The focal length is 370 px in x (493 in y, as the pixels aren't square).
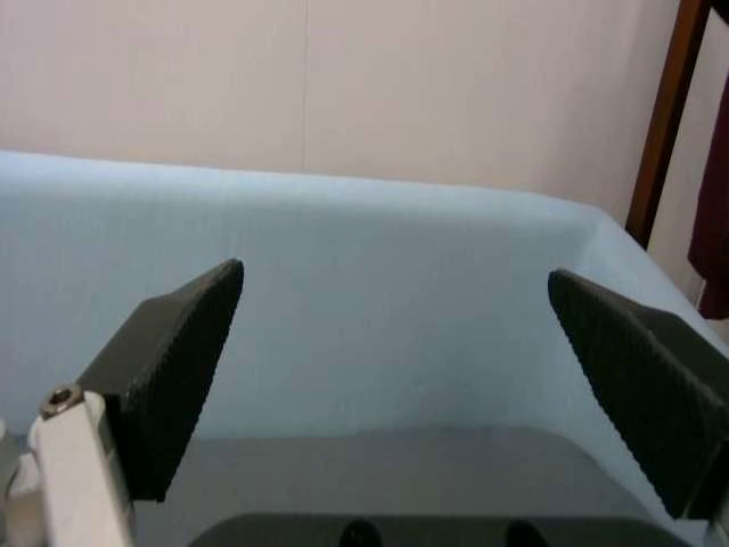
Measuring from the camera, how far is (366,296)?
1.215 ft

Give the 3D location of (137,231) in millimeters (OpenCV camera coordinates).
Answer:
(-202, -29, 332)

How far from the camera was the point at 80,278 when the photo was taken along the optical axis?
332mm

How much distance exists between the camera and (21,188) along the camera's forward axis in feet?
1.044

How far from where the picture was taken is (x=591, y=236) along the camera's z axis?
395 mm

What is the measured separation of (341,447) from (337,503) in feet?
0.137

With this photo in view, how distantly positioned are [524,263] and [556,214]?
0.053 m

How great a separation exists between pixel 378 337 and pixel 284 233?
0.406ft

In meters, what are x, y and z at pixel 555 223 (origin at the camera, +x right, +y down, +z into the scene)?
(0.204, -0.040, 0.388)

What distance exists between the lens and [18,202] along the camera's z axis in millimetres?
318

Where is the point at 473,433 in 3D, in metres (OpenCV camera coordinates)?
(0.130, 0.138, 0.427)

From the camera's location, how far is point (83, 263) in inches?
13.01

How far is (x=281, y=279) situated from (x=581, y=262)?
0.317 meters

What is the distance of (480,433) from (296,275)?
0.255m

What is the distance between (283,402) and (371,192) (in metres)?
0.186

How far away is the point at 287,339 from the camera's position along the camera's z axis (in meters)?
0.369

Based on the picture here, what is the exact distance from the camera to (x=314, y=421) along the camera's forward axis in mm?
395

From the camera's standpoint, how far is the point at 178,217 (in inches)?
13.14
